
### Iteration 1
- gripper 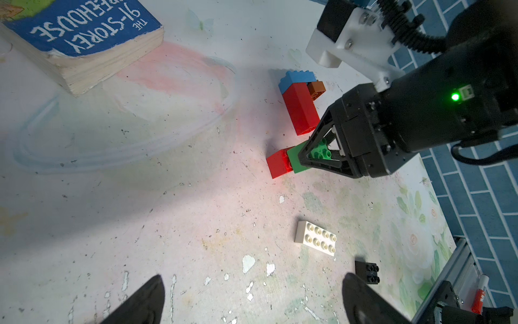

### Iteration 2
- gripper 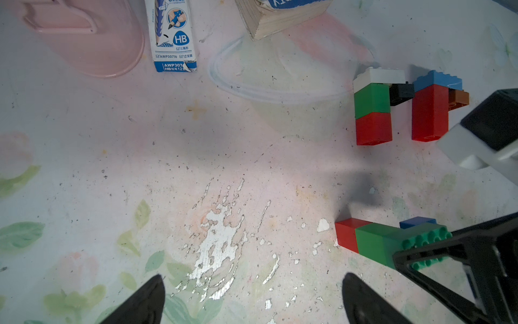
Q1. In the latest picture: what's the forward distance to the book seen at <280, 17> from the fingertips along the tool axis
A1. Approx. 22.5 cm.

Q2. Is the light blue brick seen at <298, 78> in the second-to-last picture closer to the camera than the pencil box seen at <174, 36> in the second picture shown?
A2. No.

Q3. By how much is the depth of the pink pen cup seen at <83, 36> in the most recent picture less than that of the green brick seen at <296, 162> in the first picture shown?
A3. 8.7 cm.

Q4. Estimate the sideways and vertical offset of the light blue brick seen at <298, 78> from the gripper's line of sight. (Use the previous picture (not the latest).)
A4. Right by 7.8 cm, up by 8.3 cm.

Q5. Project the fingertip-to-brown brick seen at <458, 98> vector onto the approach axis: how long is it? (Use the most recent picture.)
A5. Approx. 25.0 cm.

